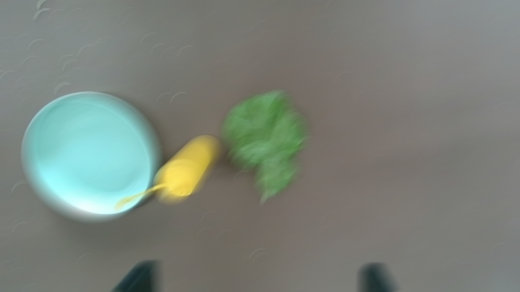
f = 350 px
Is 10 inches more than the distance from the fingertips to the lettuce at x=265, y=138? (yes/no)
no
